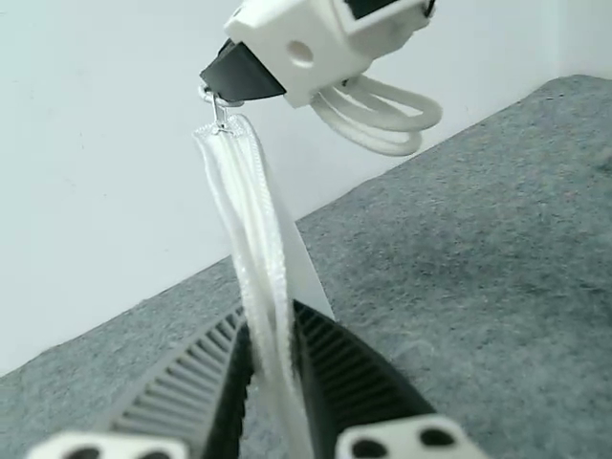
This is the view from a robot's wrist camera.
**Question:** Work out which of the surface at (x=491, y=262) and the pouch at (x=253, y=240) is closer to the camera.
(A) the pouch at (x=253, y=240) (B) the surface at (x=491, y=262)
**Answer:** A

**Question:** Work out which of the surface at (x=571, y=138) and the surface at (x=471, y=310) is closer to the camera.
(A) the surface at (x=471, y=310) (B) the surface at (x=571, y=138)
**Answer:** A

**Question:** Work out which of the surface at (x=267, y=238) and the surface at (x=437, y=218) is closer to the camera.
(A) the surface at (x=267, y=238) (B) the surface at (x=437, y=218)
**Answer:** A

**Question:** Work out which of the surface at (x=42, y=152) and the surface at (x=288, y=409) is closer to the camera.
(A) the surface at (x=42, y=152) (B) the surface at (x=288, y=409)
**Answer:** B

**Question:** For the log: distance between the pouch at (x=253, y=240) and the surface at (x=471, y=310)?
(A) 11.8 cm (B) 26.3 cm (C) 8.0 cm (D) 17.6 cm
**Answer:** B

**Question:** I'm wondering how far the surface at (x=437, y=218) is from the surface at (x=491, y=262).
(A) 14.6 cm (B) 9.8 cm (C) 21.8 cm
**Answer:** B

